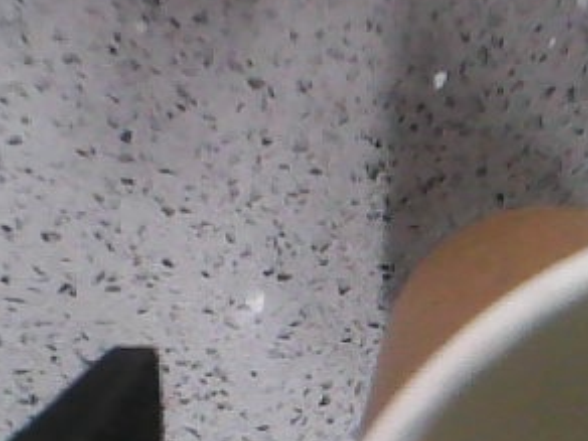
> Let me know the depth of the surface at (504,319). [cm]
8.1
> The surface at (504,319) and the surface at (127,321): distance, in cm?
13.7
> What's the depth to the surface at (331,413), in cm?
20.8
